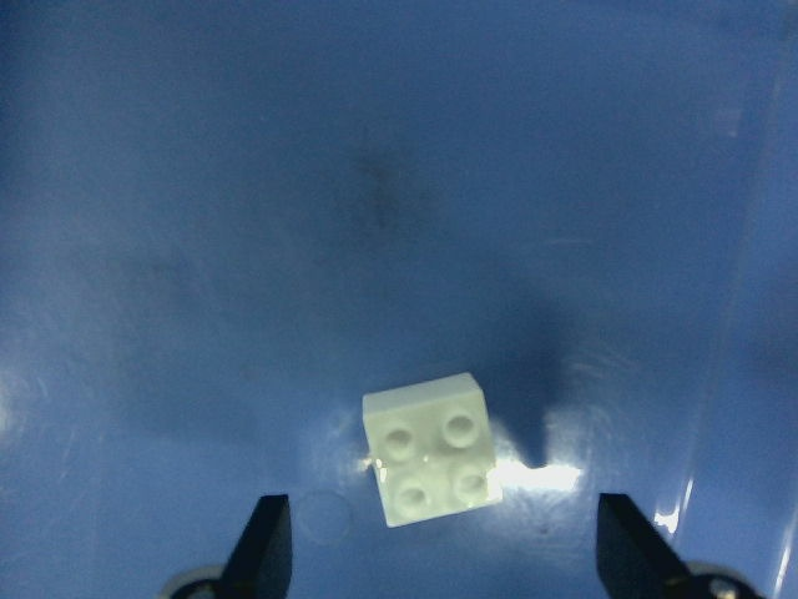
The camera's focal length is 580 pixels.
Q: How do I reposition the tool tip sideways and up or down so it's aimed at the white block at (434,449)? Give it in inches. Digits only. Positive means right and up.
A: [-0.1, 0.7]
